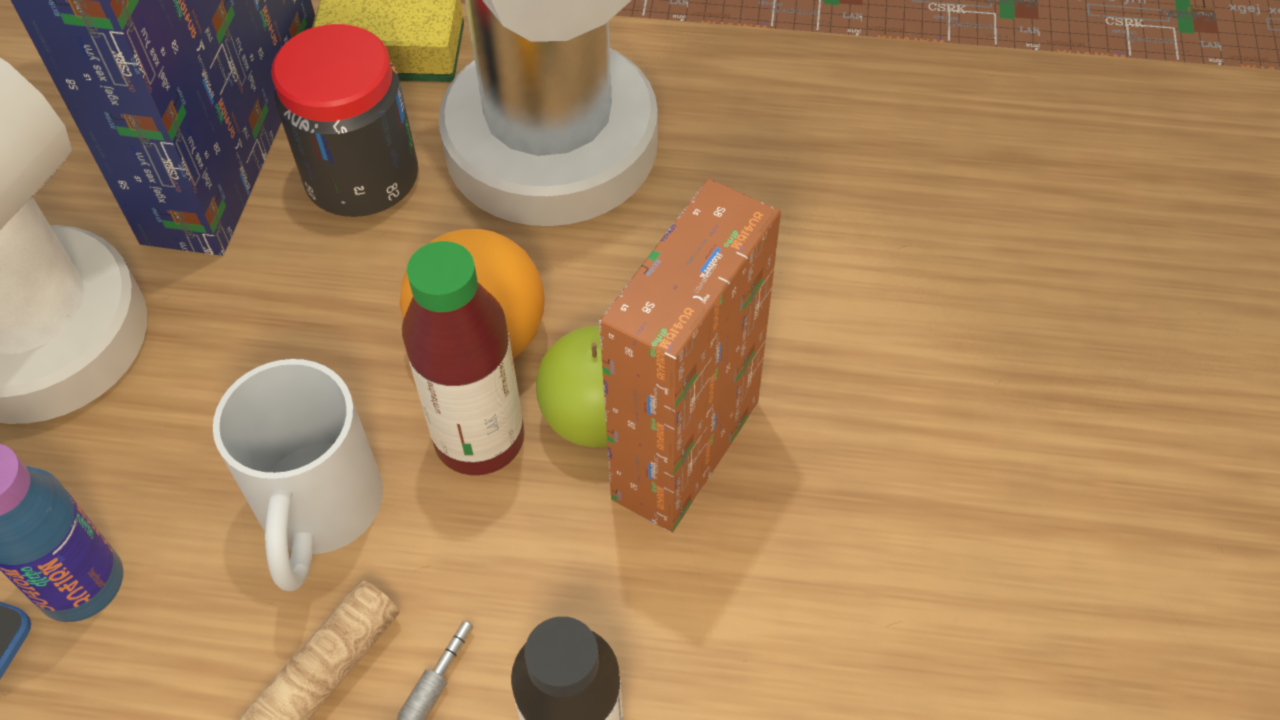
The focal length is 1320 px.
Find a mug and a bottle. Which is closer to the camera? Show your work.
Mug: at (289, 436), depth: about 68.8 cm
Bottle: at (461, 361), depth: about 60.8 cm
Depths: 60.8 < 68.8
Answer: bottle
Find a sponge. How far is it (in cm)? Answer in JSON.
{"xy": [406, 32], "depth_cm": 83.2}
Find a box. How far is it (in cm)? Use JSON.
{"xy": [687, 351], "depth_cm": 55.0}
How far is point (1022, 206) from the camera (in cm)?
79.1
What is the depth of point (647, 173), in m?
0.800
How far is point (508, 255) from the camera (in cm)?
69.3
